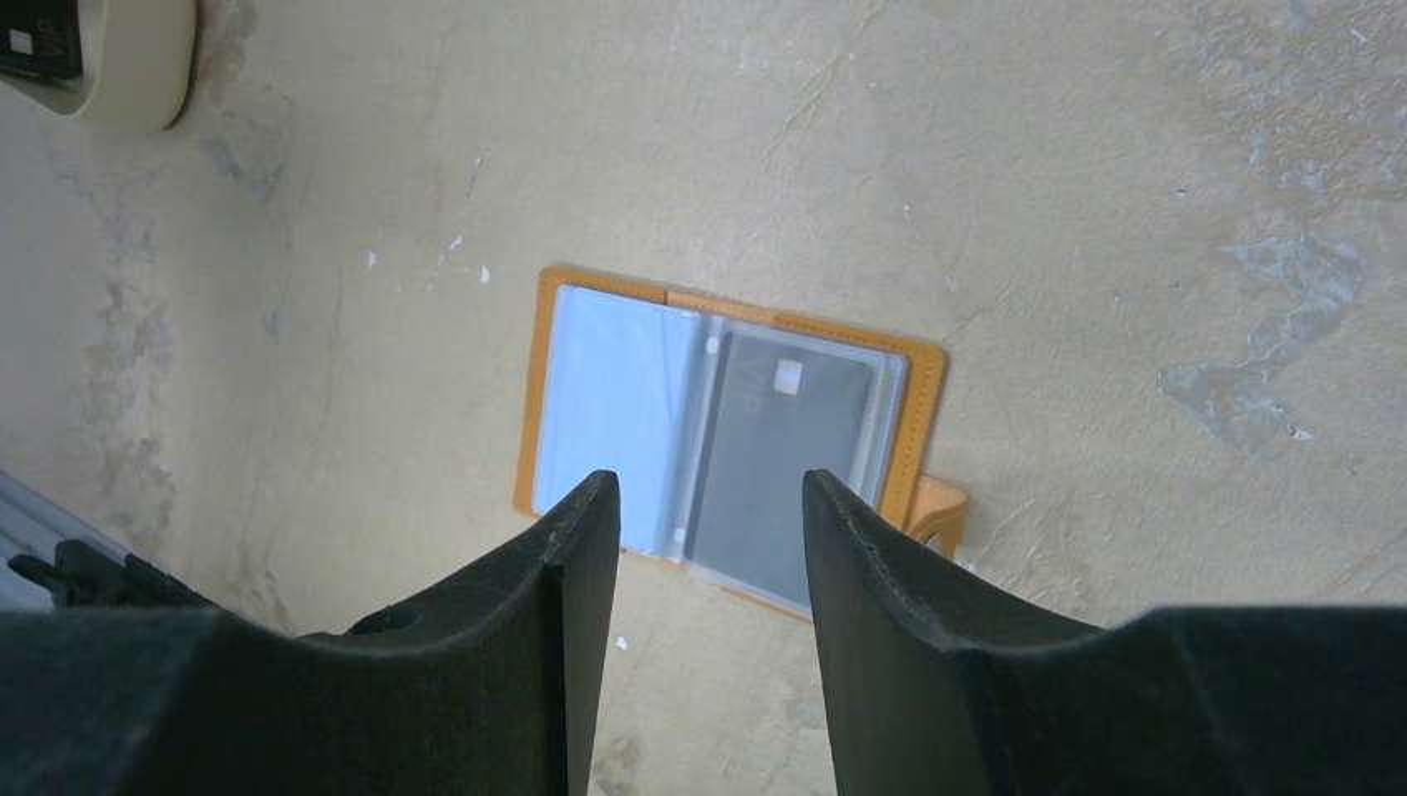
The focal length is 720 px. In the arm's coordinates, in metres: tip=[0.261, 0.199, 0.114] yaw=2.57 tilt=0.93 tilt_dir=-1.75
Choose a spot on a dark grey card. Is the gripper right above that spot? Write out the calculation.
Dark grey card: pixel (793, 390)
Where the gripper would land: (849, 439)
Error right in the image ≈ -0.019 m
Error up in the image ≈ 0.016 m
Image right, in the arm's axes = (cos(yaw), sin(yaw)) = (cos(2.57), sin(2.57)) = (-0.841, 0.541)
Image up, in the arm's axes = (-sin(yaw), cos(yaw)) = (-0.541, -0.841)
Move = error right * image right + error up * image up = -0.019 * (-0.841, 0.541) + 0.016 * (-0.541, -0.841) = (0.007, -0.024) m
Goal = tip + move = (0.261, 0.199) + (0.007, -0.024) = (0.268, 0.175) m
Distance to move = sqrt(0.007^2 + (-0.024)^2) = 0.025 m
Lined up (within 0.02 m)? 0.025 >= 0.02, so no
